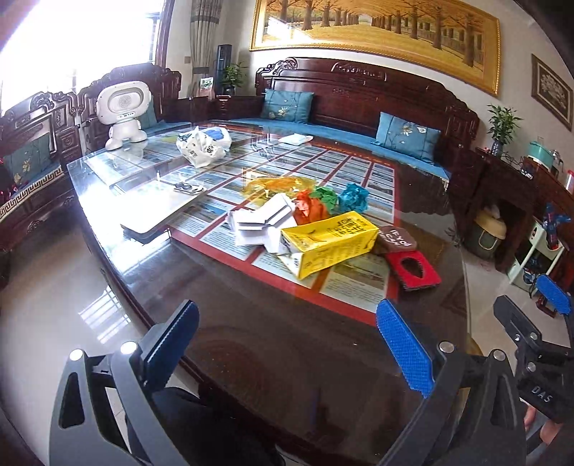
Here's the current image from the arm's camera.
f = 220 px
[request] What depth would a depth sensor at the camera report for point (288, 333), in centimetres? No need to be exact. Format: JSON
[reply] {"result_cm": 19}
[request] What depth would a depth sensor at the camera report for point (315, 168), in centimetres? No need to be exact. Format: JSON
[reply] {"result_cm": 54}
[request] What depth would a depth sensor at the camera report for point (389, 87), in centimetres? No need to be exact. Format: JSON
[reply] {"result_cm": 135}
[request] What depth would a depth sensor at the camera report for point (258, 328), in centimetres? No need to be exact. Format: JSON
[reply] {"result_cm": 19}
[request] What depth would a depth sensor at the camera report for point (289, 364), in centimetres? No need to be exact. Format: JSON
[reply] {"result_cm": 16}
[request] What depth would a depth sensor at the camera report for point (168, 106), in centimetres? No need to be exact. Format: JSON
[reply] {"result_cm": 167}
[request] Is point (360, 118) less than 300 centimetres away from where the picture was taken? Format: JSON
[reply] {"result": true}
